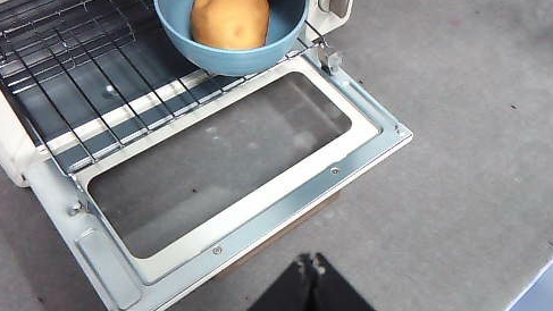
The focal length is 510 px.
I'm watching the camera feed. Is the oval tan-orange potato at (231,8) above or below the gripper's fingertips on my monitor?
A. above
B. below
A
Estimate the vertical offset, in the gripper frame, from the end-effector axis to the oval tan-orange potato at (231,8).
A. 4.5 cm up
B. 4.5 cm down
A
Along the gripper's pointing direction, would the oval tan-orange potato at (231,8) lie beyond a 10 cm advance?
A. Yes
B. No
A
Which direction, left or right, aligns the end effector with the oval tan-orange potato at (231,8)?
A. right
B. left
B
